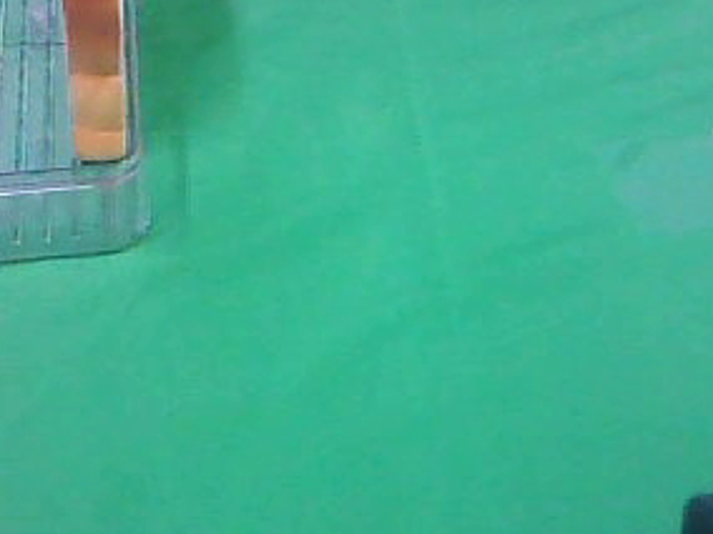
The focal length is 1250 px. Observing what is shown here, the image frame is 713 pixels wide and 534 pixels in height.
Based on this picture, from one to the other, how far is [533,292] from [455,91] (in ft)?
0.35

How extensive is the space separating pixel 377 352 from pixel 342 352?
1.2 cm

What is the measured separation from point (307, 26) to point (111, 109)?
113 mm

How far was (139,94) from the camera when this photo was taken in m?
0.47

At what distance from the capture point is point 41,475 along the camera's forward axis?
15.57 inches

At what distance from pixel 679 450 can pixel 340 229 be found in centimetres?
14.2

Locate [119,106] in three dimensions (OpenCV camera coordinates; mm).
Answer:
(-88, -60, 461)

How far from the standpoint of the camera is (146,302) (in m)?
0.44

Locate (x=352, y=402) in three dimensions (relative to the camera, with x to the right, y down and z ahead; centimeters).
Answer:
(-0.1, 4.5, 41.8)

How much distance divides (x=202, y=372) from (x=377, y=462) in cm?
6.8

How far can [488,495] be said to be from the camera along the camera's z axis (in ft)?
1.31

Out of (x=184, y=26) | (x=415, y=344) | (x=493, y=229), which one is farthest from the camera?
(x=184, y=26)

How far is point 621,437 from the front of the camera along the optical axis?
0.41 m

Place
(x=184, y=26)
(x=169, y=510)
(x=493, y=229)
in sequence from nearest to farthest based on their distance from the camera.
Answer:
(x=169, y=510) < (x=493, y=229) < (x=184, y=26)

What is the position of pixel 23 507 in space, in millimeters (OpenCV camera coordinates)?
(-104, 76, 388)

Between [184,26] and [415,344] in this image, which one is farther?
[184,26]

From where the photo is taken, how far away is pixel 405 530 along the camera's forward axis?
15.33 inches

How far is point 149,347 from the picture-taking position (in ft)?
1.41

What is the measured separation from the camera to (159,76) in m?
0.52

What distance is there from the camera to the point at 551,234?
1.535 feet

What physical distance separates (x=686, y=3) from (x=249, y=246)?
0.757 ft

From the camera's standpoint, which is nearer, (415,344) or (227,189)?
(415,344)
